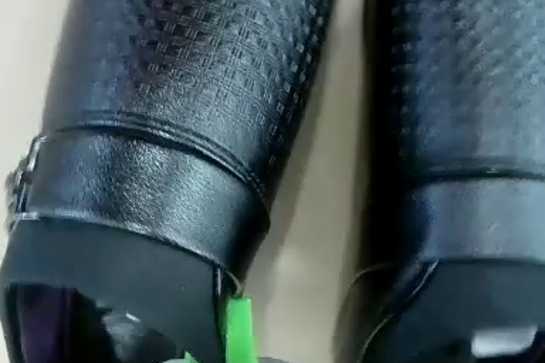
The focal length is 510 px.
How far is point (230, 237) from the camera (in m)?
0.120
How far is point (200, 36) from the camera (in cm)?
11.8
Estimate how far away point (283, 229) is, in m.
0.213
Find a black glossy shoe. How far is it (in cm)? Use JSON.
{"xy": [144, 185], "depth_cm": 11.3}
